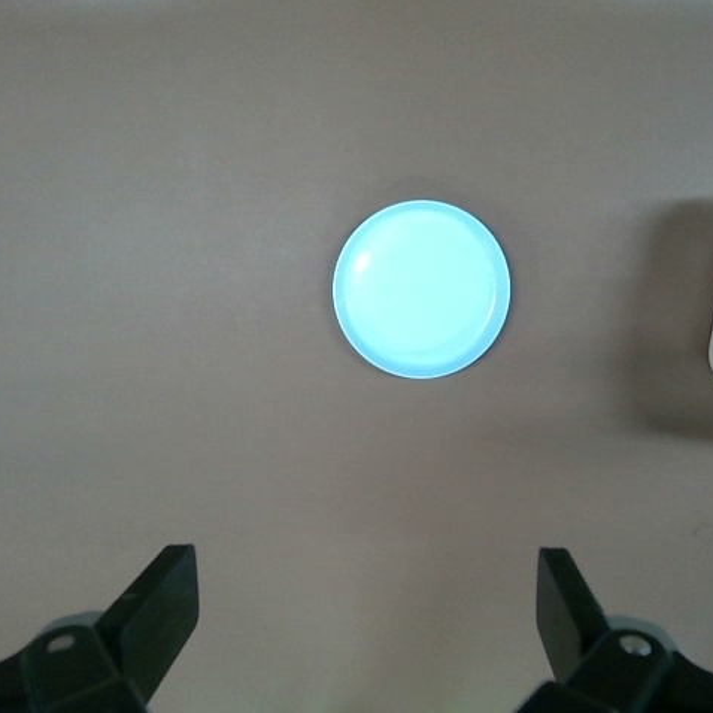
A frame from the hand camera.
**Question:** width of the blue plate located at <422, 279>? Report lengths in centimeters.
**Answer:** 18.5 centimeters

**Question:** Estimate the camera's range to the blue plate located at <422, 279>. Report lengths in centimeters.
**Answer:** 61.2 centimeters

